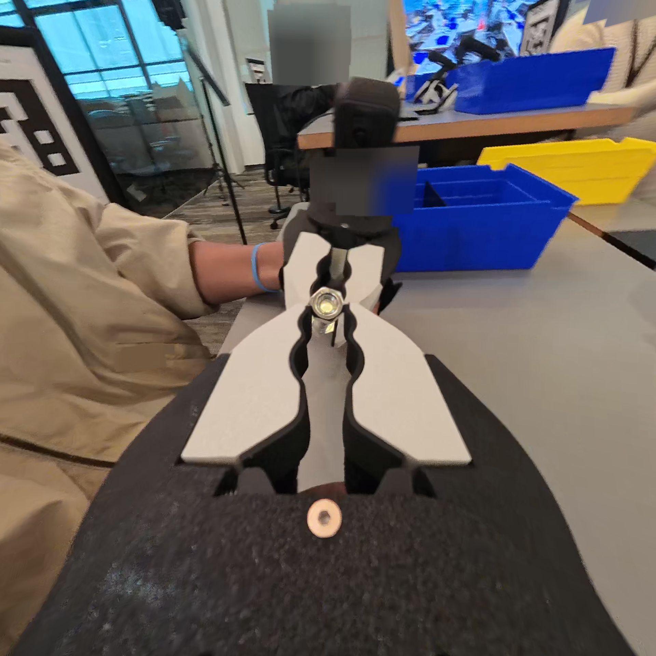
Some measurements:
what is distance of pixel <168, 128> to the camera
(in centimeters) Return JSON. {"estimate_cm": 383.5}
What depth does the camera see pixel <182, 191> at? (in centimeters) Return JSON. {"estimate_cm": 375.5}
Camera distance of pixel <43, 531>? (in centimeters) Return JSON. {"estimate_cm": 23.3}
Give me the range from the camera to pixel <72, 314>. (in centimeters) Return JSON. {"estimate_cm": 32.2}
How much farther into the scene does pixel <284, 220> lie than pixel <456, 345>? (in centimeters) Return JSON. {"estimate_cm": 246.5}
From pixel <43, 531>, how far is pixel <168, 128>? (in centimeters) Return JSON. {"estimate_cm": 505.8}
